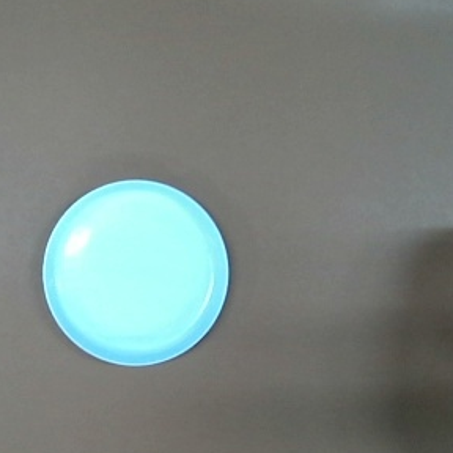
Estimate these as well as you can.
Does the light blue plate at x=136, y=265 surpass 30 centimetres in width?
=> No
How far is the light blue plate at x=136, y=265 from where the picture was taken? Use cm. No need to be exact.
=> Approximately 62 centimetres
